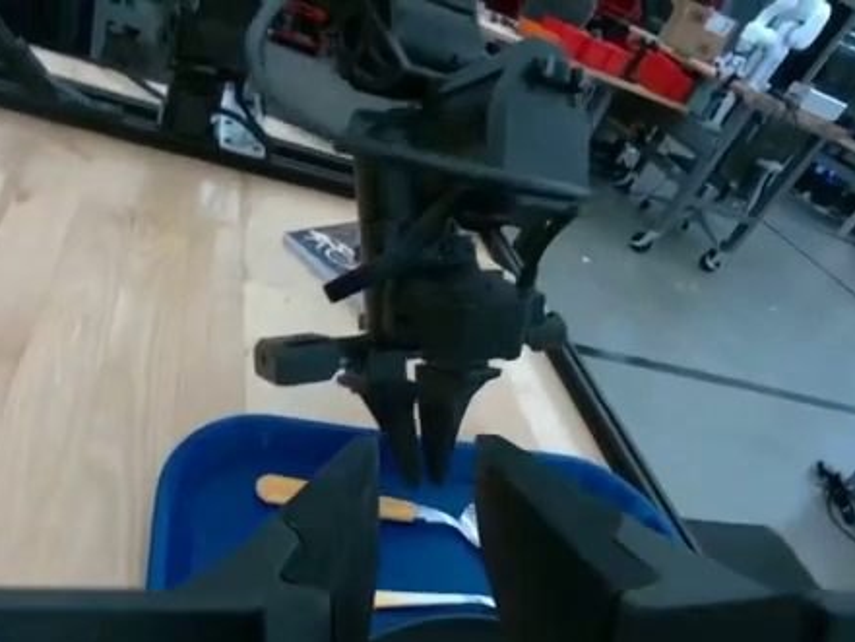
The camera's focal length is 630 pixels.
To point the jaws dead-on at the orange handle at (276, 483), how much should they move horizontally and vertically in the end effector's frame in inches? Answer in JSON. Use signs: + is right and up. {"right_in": -2.5, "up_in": -5.8}
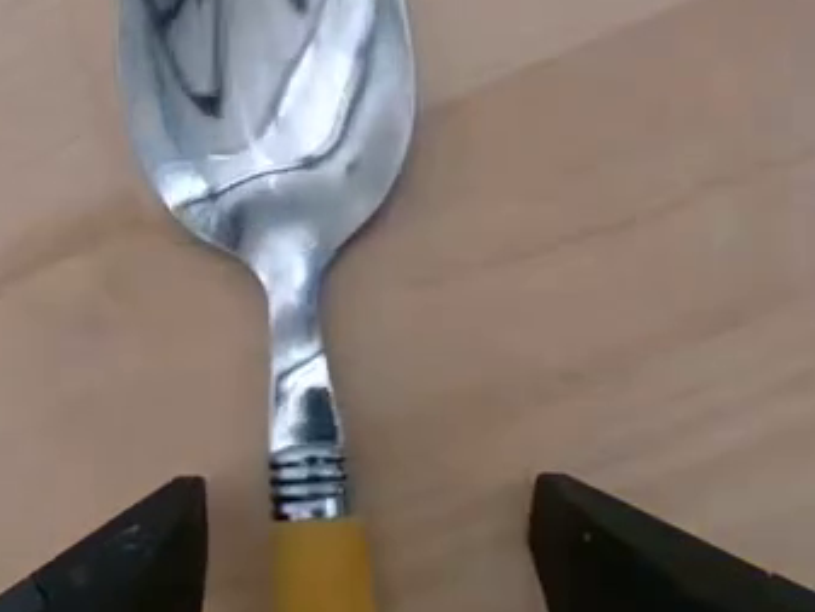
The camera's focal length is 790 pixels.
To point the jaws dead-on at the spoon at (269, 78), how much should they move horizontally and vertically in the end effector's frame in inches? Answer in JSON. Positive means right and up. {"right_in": -0.5, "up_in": 2.3}
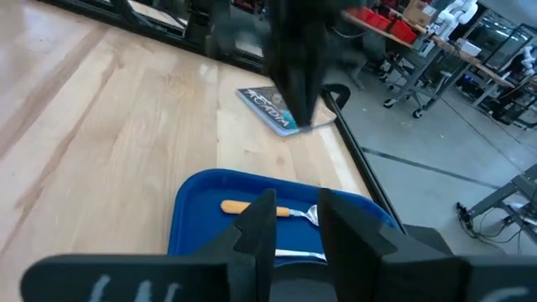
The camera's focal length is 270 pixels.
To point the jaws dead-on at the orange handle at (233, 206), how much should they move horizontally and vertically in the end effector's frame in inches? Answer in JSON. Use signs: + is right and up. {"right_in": -2.3, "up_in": -5.4}
